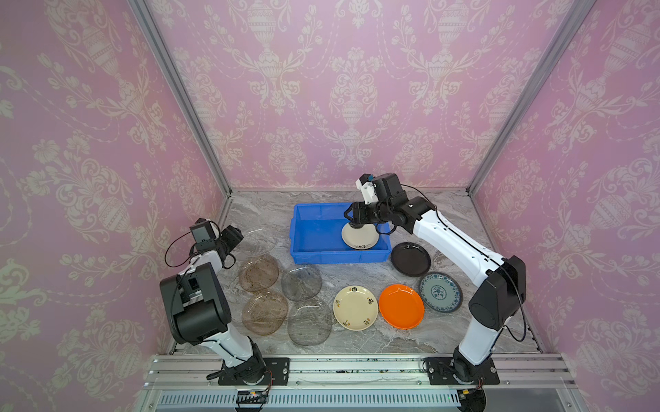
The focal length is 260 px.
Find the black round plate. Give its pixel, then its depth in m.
(411, 259), 0.964 m
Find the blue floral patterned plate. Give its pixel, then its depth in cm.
(440, 292), 91.0 cm
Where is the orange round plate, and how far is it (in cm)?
(401, 307), 86.5 cm
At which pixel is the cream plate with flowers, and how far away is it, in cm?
(355, 308), 87.3 cm
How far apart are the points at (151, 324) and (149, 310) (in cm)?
5.4
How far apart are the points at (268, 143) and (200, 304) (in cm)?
76.3
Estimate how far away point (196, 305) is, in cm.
47.7
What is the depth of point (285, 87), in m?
0.898
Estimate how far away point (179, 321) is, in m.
0.459
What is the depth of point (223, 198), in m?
1.273
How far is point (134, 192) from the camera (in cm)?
70.4
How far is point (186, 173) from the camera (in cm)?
95.3
